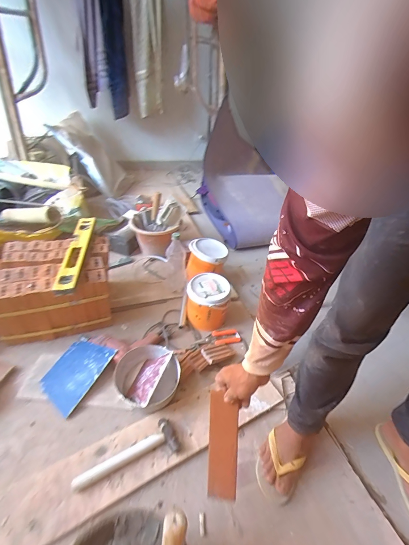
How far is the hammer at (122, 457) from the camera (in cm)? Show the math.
Edges: (71, 482), (178, 439)
Real size across the view ≈ 28.7 cm
Apparent size = √((178 − 71)² + (482 − 439)²) = 115 px
Focal length ≈ 280 px
Distance from the camera = focal length × real size ÷ apparent size = 280 × 28.7 ÷ 115 = 69.9 cm
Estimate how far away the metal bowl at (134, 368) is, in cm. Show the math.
Edges: (146, 345), (147, 412)
Real size across the view ≈ 20.4 cm
Apparent size = √((147 − 146)² + (412 − 345)²) = 67 px
Distance from the camera = focal length × real size ÷ apparent size = 280 × 20.4 ÷ 67 = 85.3 cm
